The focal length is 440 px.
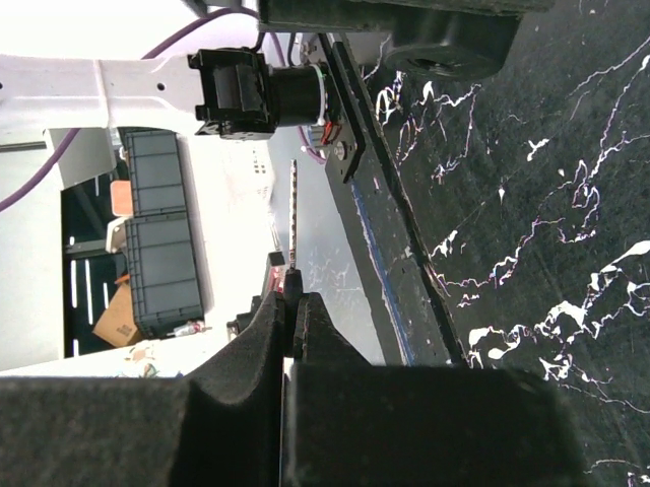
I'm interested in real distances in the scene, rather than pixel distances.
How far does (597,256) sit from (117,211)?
8.462 feet

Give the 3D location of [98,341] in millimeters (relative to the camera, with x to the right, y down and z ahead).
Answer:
(-1278, 551, 2439)

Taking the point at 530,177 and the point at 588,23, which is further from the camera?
the point at 530,177

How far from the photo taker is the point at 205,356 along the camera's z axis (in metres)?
1.02

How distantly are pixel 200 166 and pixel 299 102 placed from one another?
2.29 m

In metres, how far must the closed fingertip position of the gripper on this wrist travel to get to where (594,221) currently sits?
0.14

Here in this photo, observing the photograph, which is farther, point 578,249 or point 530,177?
point 530,177

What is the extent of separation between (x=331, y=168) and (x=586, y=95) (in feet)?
1.13

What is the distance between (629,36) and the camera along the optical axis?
0.545ft

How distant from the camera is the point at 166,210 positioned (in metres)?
2.49

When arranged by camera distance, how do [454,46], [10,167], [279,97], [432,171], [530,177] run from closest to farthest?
[454,46], [530,177], [432,171], [279,97], [10,167]

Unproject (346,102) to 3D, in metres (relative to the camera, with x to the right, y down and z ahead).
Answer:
(0.022, -0.141, 0.442)

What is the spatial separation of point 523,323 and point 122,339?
2491 mm

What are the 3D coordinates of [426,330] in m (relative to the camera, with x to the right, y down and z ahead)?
(0.081, 0.070, 0.356)

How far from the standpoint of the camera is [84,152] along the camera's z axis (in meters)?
1.02

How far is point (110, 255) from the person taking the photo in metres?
2.67

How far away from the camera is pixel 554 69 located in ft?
0.66

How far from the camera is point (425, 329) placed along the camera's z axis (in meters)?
0.36

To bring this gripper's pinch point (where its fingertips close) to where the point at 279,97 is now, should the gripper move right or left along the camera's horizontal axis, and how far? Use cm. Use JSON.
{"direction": "left", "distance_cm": 3.6}

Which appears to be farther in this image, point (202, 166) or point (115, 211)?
point (202, 166)

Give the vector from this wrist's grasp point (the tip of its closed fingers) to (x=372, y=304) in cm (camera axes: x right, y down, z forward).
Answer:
(5.8, 4.4, 30.6)

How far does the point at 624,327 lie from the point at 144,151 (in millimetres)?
2809

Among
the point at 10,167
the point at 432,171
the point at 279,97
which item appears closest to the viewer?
the point at 432,171

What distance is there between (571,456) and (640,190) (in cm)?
17.9

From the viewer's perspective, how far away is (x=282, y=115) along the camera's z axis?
457 millimetres

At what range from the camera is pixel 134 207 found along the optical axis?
8.107 feet

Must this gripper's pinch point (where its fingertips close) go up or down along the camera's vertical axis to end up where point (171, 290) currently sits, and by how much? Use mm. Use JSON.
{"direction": "down", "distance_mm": 229}
